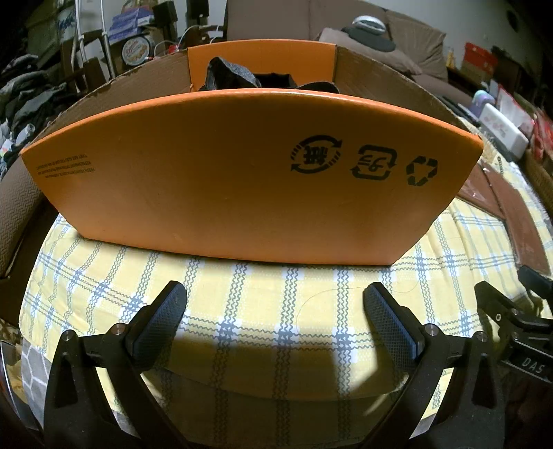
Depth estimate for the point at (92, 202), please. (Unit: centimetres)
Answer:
About 8.5 centimetres from the camera.
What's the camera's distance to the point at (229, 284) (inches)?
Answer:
4.3 inches.
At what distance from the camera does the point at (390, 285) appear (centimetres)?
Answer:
10.8 centimetres, roughly.
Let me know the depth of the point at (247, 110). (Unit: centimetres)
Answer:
Approximately 5.0 centimetres.
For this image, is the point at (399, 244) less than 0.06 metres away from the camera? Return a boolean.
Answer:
False
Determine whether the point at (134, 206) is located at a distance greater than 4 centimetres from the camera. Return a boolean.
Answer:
True
